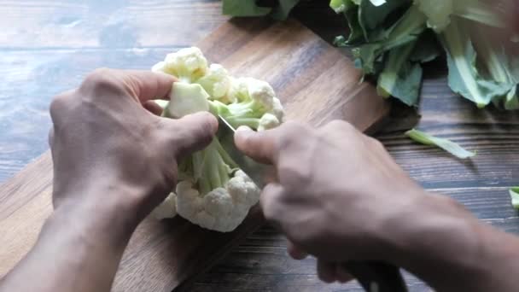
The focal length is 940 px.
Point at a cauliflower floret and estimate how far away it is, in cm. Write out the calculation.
Position in the image: (218, 203)
Endpoints: (177, 210), (259, 197)
Span in pixels = √((259 - 177)² + (210 - 197)²) = 83 px
True span ≈ 7.2 cm
Depth = focal length · true span / span in pixels = 940 · 7.2 / 83 = 81.5 cm
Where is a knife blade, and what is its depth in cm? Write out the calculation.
Position in the image: (240, 158)
Endpoints: (218, 115), (265, 184)
Span in pixels = √((265 - 218)² + (184 - 115)²) = 83 px
True span ≈ 7.2 cm
Depth = focal length · true span / span in pixels = 940 · 7.2 / 83 = 81.5 cm
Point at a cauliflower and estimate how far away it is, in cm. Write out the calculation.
Position in the image: (212, 164)
Endpoints: (213, 229), (215, 65)
Span in pixels = √((215 - 213)² + (229 - 65)²) = 164 px
True span ≈ 14.5 cm
Depth = focal length · true span / span in pixels = 940 · 14.5 / 164 = 83.1 cm
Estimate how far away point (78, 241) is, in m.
0.708
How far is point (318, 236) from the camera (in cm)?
67.1
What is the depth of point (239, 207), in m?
0.818
